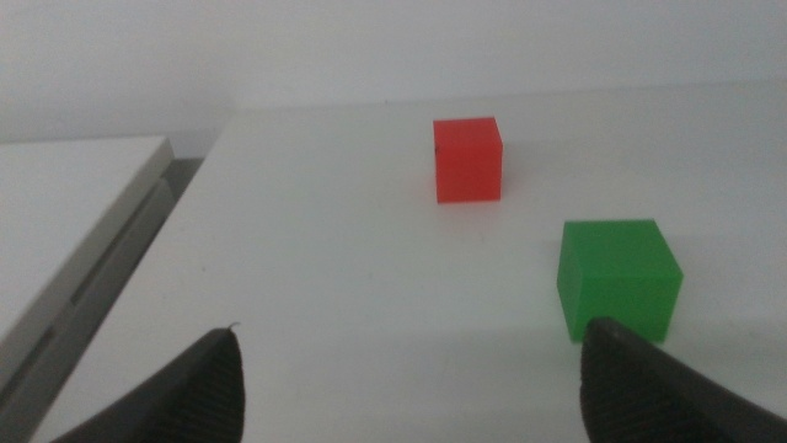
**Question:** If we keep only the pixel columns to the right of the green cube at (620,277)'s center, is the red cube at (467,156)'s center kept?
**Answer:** No

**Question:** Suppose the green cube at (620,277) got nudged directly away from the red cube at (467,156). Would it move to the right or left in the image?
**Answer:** Right

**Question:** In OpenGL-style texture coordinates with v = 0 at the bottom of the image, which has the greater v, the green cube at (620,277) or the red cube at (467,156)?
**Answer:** The red cube

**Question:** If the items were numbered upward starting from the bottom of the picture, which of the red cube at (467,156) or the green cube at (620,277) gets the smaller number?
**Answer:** The green cube

